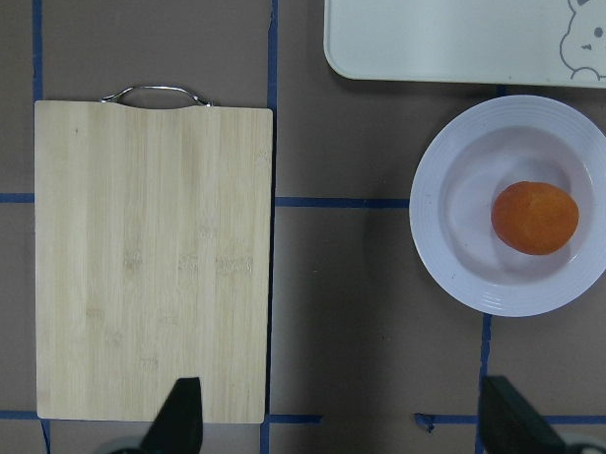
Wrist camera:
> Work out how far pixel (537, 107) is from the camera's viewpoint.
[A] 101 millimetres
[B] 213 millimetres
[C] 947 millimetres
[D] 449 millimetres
[D] 449 millimetres
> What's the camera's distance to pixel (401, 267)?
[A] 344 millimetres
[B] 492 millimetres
[B] 492 millimetres
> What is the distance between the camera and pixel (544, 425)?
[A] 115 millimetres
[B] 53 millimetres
[A] 115 millimetres
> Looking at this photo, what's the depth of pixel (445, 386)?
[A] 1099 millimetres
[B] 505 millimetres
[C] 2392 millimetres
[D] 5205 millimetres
[B] 505 millimetres
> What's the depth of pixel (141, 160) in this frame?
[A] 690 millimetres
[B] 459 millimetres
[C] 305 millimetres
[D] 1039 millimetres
[B] 459 millimetres
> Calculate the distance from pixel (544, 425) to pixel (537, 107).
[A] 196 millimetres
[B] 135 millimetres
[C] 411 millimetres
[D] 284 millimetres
[C] 411 millimetres
